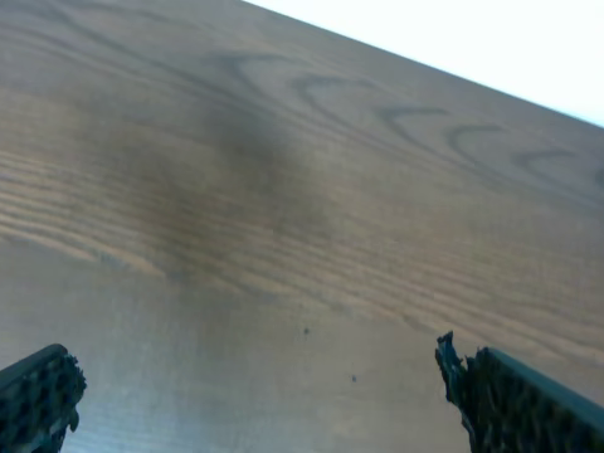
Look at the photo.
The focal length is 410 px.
What is the distance between the camera and the surface at x=116, y=103? Measure in centimeters. Number only.
39.8

Need depth of the surface at x=184, y=317 from the camera. Measure in centimeters. Number only.
35.5

Is the surface at x=42, y=83 nearer to the camera than the surface at x=354, y=136, or the other way round?
surface at x=42, y=83

In the actual world, the surface at x=15, y=378 is how far from the surface at x=116, y=103? Measure in centimeters. Number only.
38.3

